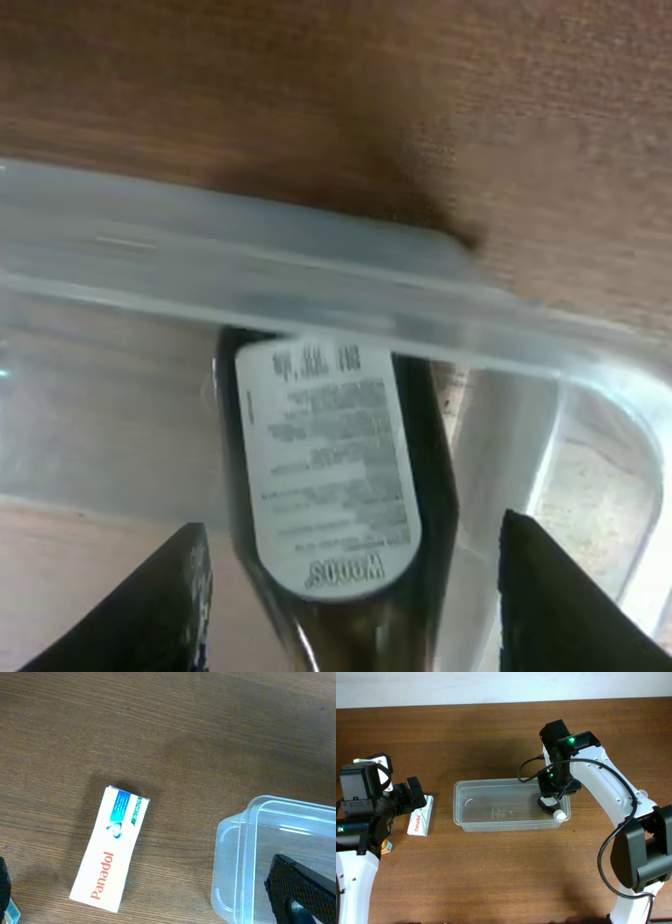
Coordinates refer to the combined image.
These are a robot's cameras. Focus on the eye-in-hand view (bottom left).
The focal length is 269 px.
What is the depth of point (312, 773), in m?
0.376
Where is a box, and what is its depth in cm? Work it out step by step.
Pixel: (110, 849)
Edges: (92, 906), (127, 791)
Size in the image = sqrt((127 - 92)^2 + (906 - 791)^2) = 120 px
Physical size: about 12.2 cm
Distance = focal length * physical size / size in the image = 269 * 12.2 / 120 = 27.3 cm
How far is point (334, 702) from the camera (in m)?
0.417
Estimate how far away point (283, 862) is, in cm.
8.7
